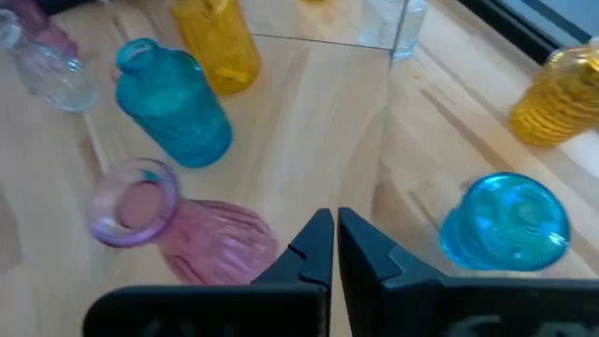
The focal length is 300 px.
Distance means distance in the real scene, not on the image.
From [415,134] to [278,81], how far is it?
15.6 centimetres

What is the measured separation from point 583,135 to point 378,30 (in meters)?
0.242

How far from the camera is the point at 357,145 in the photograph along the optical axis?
10.95 inches

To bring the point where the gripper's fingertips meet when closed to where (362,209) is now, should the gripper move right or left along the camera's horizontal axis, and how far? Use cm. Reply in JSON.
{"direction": "right", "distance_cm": 3.7}

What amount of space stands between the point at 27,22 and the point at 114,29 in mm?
118

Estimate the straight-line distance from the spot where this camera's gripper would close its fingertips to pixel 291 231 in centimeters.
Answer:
14.6

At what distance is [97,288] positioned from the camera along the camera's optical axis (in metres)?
0.282

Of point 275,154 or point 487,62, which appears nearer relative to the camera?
point 275,154

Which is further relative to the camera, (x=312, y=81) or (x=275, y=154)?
(x=312, y=81)

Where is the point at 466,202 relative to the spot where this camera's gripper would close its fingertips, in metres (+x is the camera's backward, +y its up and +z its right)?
(-0.113, -0.006, 0.107)

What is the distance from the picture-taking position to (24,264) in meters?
0.296

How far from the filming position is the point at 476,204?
0.213m

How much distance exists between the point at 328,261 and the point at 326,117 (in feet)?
0.776

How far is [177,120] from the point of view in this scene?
0.215 m

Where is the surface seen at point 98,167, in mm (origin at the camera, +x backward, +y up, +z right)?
(-337, 2, -230)

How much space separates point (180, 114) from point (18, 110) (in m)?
0.318

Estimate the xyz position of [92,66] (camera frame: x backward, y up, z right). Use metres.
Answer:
(-0.401, 0.136, -0.283)

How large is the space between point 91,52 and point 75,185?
0.200m

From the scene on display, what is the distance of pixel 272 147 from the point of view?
11.15 inches

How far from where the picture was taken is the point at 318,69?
317 millimetres

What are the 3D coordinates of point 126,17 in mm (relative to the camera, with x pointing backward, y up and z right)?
(-438, 220, -259)

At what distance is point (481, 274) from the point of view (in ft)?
0.882

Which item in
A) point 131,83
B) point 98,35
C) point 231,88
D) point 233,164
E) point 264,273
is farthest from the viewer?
point 98,35

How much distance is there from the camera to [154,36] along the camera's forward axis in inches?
16.41

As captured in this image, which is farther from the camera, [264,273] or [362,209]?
[362,209]

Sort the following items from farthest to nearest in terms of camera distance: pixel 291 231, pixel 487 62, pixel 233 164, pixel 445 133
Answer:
pixel 487 62
pixel 445 133
pixel 233 164
pixel 291 231

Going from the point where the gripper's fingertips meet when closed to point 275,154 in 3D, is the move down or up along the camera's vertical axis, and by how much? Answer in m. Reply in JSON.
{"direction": "up", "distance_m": 0.032}
